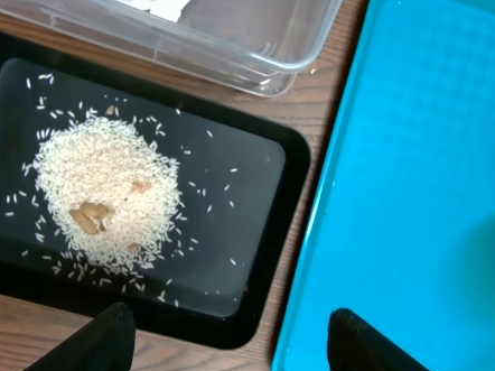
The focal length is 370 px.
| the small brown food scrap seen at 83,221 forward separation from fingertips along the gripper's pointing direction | 0.192 meters |
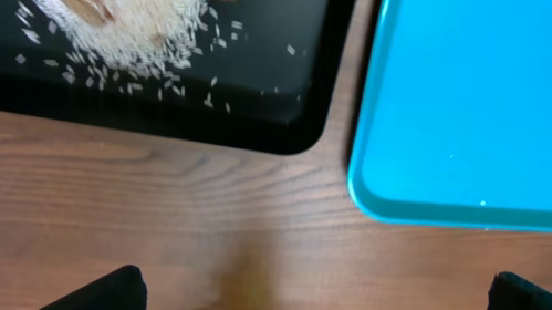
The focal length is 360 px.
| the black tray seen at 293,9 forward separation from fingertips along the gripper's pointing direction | 0.185 meters |
